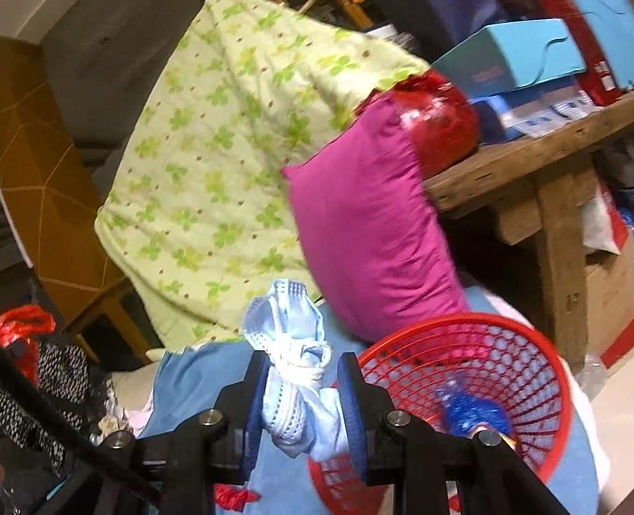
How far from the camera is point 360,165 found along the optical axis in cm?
34.3

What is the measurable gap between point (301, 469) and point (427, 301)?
29.5 centimetres

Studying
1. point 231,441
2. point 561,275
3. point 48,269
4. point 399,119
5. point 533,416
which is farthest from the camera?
point 48,269

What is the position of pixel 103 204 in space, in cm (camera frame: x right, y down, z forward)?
(-110.7, -29.6, 130.1)

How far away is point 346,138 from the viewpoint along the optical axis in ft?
1.220

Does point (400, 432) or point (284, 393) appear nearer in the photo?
point (400, 432)

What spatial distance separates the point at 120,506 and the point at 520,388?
1.103 ft

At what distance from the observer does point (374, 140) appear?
12.40 inches

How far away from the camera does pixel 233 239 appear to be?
1.167 metres

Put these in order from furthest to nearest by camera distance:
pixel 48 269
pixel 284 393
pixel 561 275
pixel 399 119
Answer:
pixel 48 269 > pixel 561 275 > pixel 399 119 > pixel 284 393

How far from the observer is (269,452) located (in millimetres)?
418

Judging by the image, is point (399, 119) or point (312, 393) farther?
point (399, 119)

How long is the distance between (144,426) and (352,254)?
0.848 meters

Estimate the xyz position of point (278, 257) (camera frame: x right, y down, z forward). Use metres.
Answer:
(-0.138, -0.001, 1.103)

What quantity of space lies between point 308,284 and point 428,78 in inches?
30.89

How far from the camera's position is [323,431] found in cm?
9.7

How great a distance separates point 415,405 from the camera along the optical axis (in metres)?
0.332

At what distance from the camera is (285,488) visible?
0.338 metres

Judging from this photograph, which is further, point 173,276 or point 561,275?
point 173,276

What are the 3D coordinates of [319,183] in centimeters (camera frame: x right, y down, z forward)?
(0.4, -11.0, 44.9)

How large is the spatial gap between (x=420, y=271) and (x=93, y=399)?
1.197 meters

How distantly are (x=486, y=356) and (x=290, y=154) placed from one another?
0.740m

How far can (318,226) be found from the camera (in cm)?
47.6
